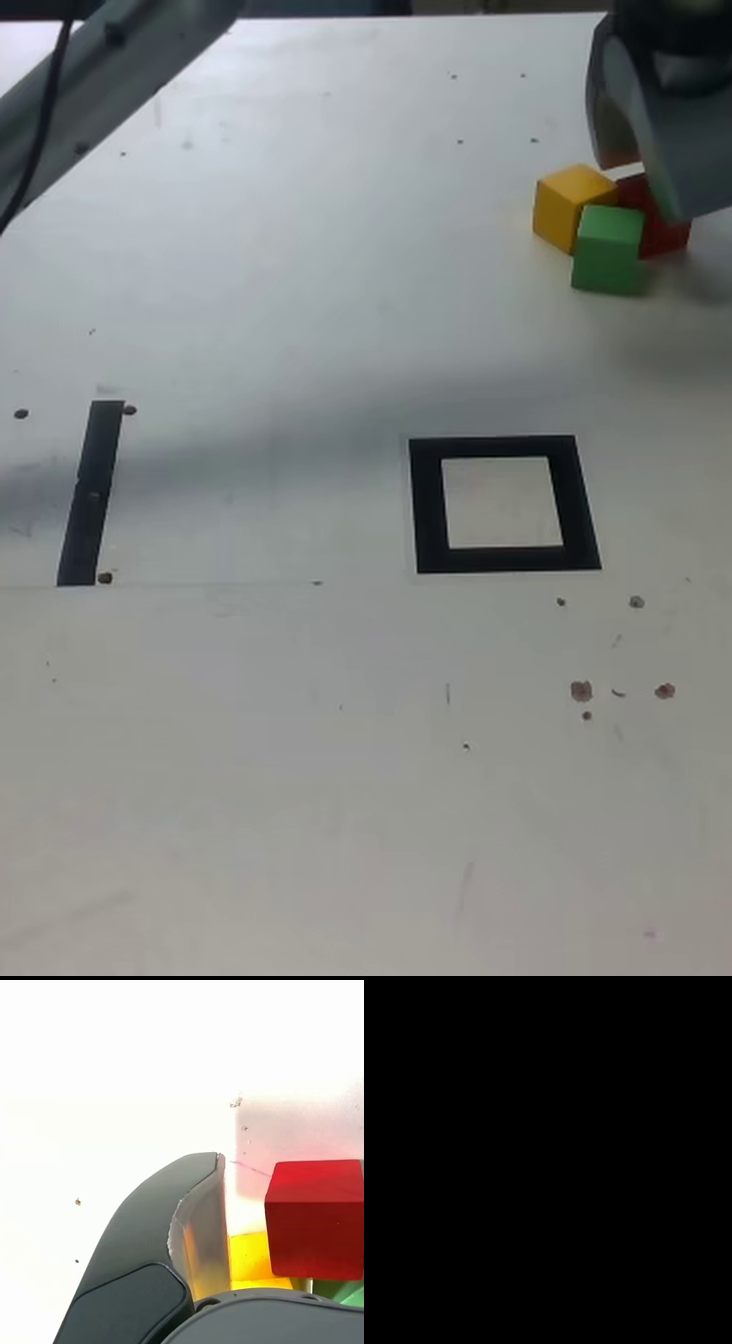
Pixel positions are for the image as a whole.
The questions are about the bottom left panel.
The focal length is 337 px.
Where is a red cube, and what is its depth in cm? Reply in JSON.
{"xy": [316, 1217], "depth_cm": 13.4}
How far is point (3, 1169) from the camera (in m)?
0.228
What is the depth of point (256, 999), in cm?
13.8
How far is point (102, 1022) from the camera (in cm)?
16.1
